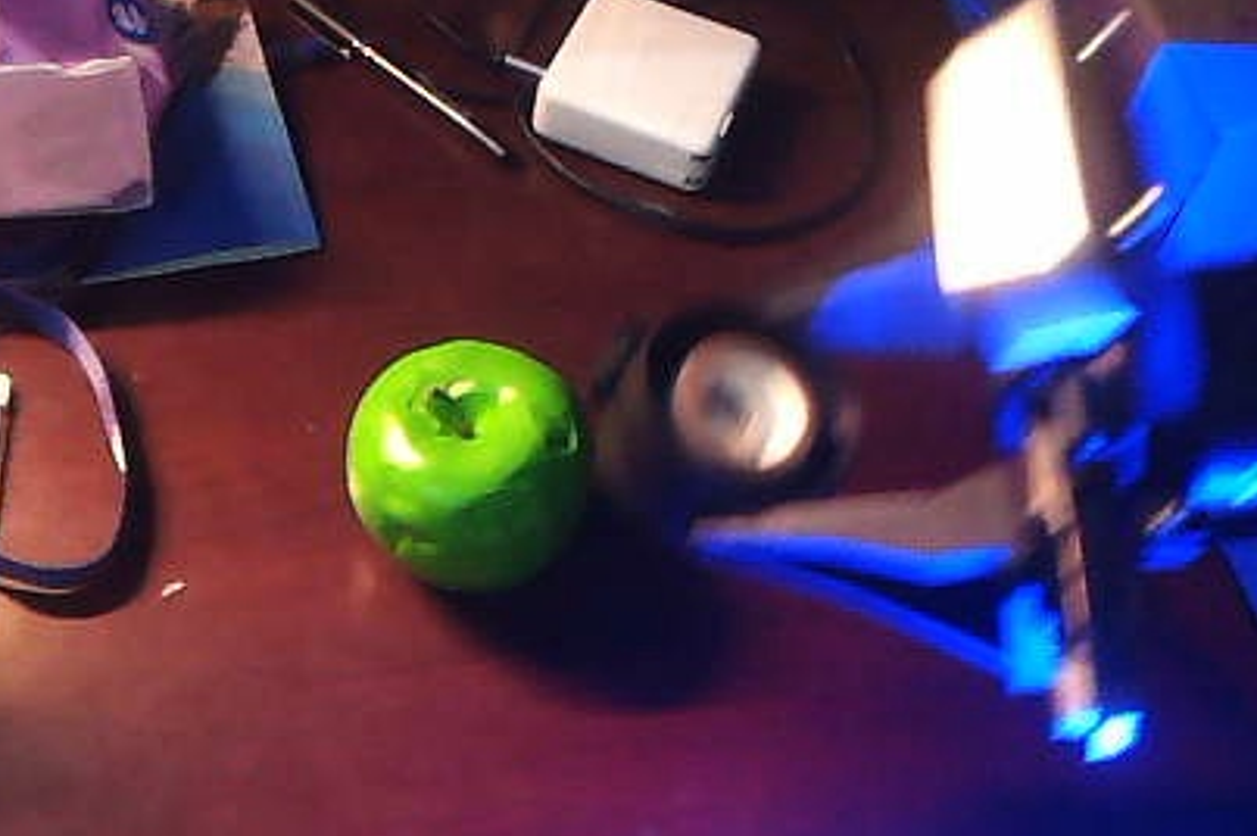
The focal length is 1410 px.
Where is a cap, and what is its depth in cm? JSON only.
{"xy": [718, 407], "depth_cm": 35.3}
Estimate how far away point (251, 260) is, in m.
0.566
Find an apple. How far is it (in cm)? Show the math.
Position in the image: (469, 463)
Edges: (466, 341), (466, 591)
Span in pixels = 591 - 341 = 250 px
Physical span ≈ 8.2 cm
Depth = focal length × physical span / span in pixels = 1410 × 8.2 / 250 = 46.2 cm
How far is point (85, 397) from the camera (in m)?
0.525
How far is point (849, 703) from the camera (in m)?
0.476
